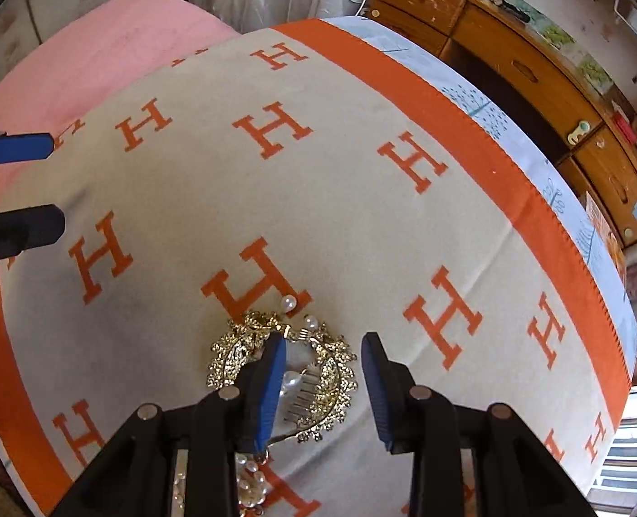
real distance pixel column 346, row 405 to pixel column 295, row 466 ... 4.4 cm
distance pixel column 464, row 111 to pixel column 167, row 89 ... 29.5 cm
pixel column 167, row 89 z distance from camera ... 19.2 cm
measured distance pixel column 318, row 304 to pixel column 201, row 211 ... 8.9 cm
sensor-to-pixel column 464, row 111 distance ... 23.5 cm
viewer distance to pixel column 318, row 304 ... 14.6 cm
